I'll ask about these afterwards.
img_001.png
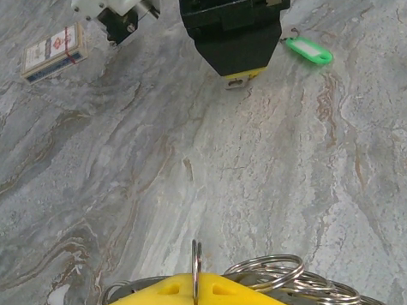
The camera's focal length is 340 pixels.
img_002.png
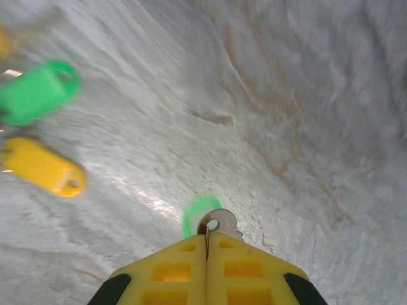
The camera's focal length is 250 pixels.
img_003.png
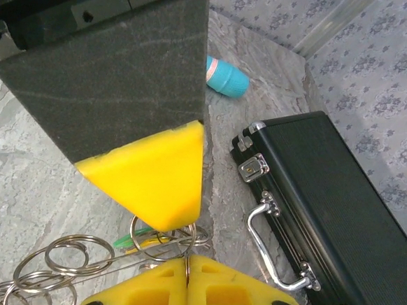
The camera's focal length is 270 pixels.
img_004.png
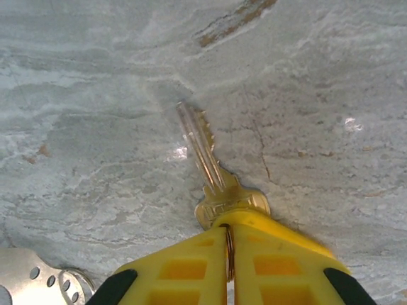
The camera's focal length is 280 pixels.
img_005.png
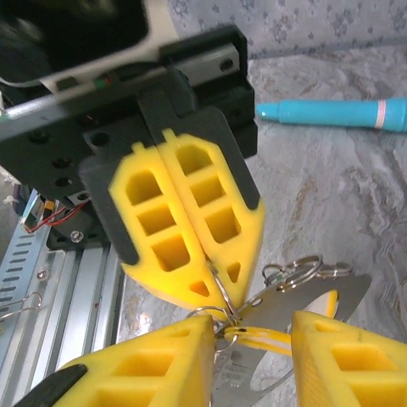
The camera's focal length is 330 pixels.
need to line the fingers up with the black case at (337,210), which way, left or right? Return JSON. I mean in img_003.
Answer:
{"answer": "right"}
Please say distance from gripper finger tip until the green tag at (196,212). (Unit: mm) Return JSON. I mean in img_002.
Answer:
{"answer_mm": 62}
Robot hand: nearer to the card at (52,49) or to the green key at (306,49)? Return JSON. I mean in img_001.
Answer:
{"answer": "green key"}
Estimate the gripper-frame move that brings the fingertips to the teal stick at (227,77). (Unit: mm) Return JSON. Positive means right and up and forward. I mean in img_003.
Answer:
{"right_mm": 65, "up_mm": 21, "forward_mm": 357}
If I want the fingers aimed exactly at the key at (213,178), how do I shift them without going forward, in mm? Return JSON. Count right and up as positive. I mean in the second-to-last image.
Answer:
{"right_mm": -6, "up_mm": 21}
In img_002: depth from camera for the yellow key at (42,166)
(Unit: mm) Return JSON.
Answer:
{"answer_mm": 143}
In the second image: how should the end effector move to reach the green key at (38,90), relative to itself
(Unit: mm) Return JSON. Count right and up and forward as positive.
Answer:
{"right_mm": -91, "up_mm": 46, "forward_mm": 66}
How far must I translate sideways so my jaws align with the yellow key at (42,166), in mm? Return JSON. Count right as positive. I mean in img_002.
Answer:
{"right_mm": -95}
